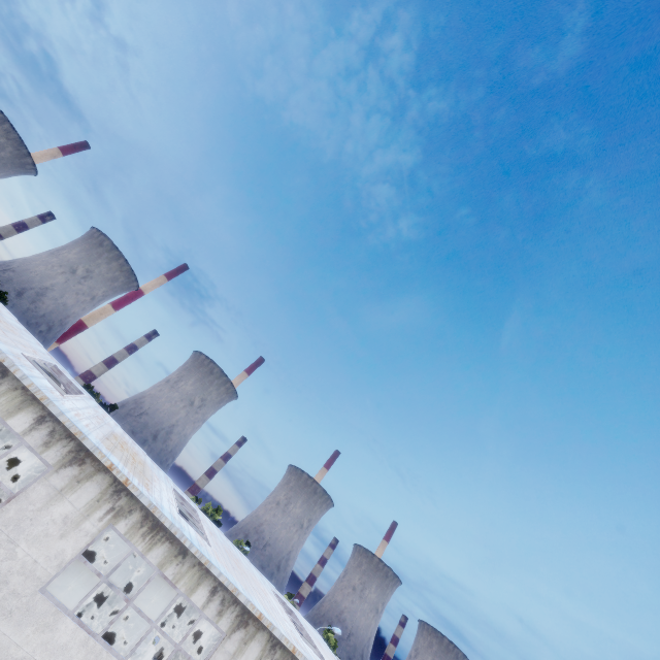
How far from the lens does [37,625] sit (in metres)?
9.02

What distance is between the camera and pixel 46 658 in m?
8.97

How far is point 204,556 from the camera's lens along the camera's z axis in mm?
11133

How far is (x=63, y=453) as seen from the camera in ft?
33.2

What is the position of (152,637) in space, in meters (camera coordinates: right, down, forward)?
(-15.92, 27.55, 29.53)

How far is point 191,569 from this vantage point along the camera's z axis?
1118cm

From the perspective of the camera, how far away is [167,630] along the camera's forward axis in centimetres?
2306

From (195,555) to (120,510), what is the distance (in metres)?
2.85

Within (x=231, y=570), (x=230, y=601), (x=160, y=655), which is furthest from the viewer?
(x=160, y=655)

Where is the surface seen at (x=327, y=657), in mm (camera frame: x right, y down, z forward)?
(-127, 16092, 16219)

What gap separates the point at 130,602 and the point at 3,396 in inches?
289

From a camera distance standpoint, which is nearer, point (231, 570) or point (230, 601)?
point (230, 601)

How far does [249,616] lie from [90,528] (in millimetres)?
6313

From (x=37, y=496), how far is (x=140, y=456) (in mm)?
6404

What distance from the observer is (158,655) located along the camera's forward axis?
2269 cm

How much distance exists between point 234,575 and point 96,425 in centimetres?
786

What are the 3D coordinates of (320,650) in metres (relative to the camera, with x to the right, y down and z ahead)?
(-0.48, 15.60, 16.08)

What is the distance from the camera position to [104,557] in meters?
22.2

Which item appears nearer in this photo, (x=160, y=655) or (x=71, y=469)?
(x=71, y=469)

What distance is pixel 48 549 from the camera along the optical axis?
9.48m

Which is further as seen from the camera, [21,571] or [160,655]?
[160,655]

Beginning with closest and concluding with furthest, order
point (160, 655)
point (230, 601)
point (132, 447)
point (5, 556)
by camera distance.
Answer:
point (5, 556)
point (230, 601)
point (132, 447)
point (160, 655)

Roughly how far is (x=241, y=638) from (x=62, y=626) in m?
5.54
